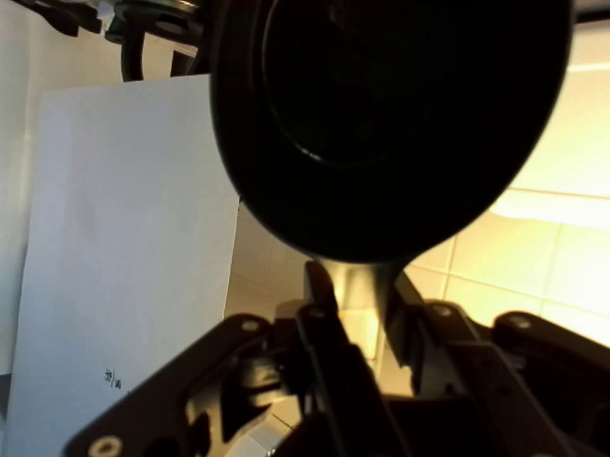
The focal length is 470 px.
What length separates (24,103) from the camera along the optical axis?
885 millimetres

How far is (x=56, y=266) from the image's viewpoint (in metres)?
0.697

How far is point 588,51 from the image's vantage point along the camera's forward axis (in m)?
0.429

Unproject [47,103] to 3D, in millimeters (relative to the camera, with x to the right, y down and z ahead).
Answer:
(-401, -196, 701)

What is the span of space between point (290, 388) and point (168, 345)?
15.43 inches

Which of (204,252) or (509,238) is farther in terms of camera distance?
(509,238)

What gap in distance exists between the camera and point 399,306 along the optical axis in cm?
13.9

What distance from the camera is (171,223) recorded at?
1.555ft

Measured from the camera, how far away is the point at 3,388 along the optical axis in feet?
3.257

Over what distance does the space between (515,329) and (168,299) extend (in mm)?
414

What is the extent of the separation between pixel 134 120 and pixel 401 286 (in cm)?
46.4

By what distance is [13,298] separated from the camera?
958 millimetres

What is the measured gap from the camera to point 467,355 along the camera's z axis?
101mm

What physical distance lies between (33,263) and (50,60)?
0.423 m

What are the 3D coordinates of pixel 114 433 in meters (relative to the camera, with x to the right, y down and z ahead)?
(-0.034, 0.037, 0.081)

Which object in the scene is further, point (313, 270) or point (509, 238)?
point (509, 238)

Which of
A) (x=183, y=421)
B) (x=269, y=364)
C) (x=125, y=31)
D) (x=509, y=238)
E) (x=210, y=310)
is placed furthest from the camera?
(x=509, y=238)

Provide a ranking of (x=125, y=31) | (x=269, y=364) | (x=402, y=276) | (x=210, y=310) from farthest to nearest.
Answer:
(x=125, y=31)
(x=210, y=310)
(x=402, y=276)
(x=269, y=364)

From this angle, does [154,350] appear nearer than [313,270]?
No

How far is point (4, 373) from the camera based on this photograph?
989 millimetres

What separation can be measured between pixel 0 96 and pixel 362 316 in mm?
968

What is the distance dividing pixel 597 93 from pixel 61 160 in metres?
0.671

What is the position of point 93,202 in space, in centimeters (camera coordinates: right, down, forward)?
(-28.2, -3.5, 60.3)
